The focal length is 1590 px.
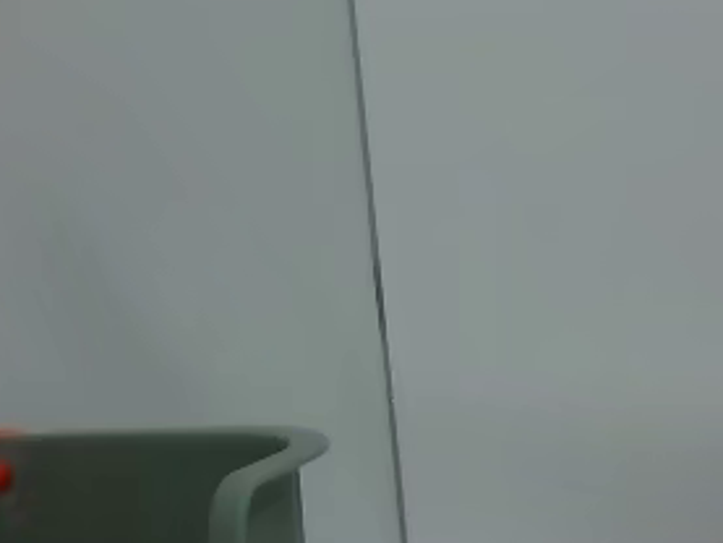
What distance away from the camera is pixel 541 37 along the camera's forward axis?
882 millimetres

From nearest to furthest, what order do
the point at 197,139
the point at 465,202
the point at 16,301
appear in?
the point at 16,301 < the point at 197,139 < the point at 465,202

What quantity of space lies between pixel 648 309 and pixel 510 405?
0.322ft

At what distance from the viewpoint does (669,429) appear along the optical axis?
34.75 inches

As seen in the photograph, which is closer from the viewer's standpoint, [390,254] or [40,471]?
[40,471]

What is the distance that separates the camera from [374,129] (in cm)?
92.6

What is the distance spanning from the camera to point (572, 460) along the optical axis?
0.906m

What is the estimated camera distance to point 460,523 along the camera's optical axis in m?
0.939

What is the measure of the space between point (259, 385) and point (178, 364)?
0.237ft

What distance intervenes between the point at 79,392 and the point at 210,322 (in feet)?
0.353

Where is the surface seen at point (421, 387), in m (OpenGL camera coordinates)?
(0.035, -0.069, -0.937)

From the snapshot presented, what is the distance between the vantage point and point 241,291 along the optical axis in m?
0.806

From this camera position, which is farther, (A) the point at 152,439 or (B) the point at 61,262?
(B) the point at 61,262

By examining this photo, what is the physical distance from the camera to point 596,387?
89.5 cm

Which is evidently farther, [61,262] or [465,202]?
[465,202]

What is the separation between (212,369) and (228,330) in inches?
0.95

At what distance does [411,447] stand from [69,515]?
1.660 feet

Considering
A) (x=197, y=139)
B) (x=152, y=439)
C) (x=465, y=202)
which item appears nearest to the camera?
(x=152, y=439)

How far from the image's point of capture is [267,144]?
83.5 cm

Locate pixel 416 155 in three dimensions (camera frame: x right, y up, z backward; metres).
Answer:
(0.031, 0.067, -0.918)

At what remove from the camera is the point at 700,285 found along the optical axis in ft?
2.838

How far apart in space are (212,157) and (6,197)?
15.5 cm

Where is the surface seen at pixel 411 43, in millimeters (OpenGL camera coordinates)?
(28, 129, -911)
